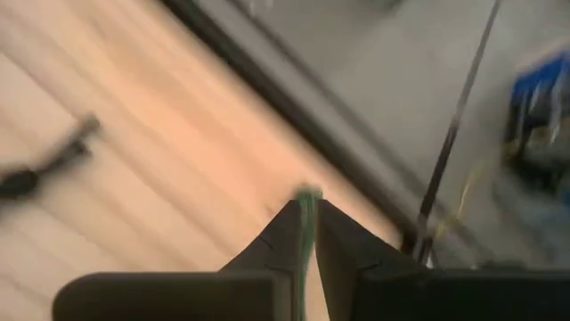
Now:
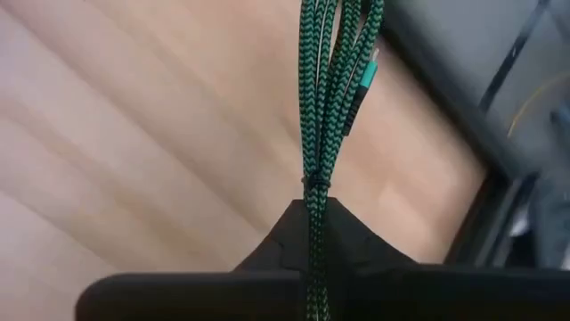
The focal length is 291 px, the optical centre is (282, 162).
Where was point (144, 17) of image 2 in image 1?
[184, 146]
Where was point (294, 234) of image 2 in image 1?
on the gripper
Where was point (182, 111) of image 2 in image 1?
[205, 198]
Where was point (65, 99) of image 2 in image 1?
[140, 194]
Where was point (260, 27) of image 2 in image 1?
[249, 146]
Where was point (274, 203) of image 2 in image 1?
hidden
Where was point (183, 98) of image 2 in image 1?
[205, 190]
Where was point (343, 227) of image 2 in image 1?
on the gripper
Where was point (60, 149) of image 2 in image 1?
[136, 223]
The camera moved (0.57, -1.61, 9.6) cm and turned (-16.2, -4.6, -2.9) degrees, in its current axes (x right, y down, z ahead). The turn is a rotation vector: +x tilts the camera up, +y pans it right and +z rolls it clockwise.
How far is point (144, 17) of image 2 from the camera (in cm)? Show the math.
In image 1: (184, 146)
Lens distortion: small
Without the rotation = (184, 146) rotated by (16.2, 4.6, 2.9) degrees = (208, 57)
Parallax in x = 208 - 144 = 64 px
Pixels from centre = 208 - 282 = -74 px
Depth = (focal length · move right - pixels from centre · move ahead) / parallax = (291 · 0.57 - (-74) · 9.6) / 64 = (165.87 - (-710.4)) / 64 = 876.27 / 64 = 13.7 cm
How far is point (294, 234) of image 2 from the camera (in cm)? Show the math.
In image 1: it moves with the camera, so can't triangulate
Estimated depth ≈ 7.6 cm
